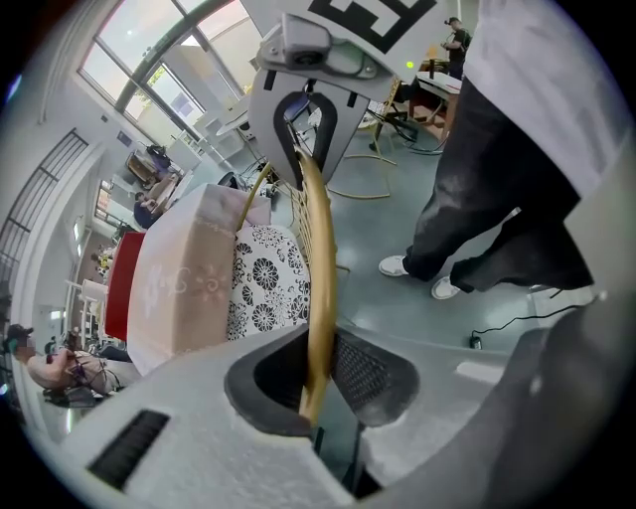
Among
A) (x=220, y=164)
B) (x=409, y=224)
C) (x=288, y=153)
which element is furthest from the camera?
(x=220, y=164)

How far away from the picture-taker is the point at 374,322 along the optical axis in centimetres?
71.0

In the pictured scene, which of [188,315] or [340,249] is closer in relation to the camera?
[188,315]

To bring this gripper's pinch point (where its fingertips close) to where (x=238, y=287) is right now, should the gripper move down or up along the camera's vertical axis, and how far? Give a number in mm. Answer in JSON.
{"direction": "down", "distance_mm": 55}

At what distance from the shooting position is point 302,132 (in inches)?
59.72

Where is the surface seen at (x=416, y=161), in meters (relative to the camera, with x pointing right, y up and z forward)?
(0.769, 0.700, 0.937)

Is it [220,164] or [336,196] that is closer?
[336,196]

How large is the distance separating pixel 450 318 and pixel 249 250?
0.97 m

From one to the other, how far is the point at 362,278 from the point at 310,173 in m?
0.76

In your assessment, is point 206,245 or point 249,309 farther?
point 249,309

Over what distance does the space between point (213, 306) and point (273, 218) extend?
945mm

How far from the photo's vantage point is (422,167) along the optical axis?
90.6 cm

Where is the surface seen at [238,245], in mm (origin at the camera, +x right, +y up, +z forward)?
(-249, 20, 435)

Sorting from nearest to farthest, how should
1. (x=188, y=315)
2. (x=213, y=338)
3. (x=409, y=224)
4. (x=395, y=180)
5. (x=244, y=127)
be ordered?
(x=188, y=315) < (x=213, y=338) < (x=409, y=224) < (x=395, y=180) < (x=244, y=127)

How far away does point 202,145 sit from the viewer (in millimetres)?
1831

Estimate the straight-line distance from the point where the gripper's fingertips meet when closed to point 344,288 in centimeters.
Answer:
74.3

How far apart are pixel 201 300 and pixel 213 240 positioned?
0.17 m

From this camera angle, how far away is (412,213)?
83.0 cm

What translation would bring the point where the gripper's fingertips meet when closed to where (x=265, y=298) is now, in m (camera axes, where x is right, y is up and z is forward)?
(-0.149, -0.075, 0.274)

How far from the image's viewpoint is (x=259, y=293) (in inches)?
15.53

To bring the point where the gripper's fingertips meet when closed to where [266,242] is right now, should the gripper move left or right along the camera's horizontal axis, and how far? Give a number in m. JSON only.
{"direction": "left", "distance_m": 0.154}

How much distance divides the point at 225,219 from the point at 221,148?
254.2 cm

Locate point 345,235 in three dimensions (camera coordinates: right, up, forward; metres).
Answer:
(0.174, 0.103, 0.933)

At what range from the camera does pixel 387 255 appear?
0.80 metres

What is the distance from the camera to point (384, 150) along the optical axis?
106.7 cm

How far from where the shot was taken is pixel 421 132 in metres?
1.03

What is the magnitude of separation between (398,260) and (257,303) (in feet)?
2.28
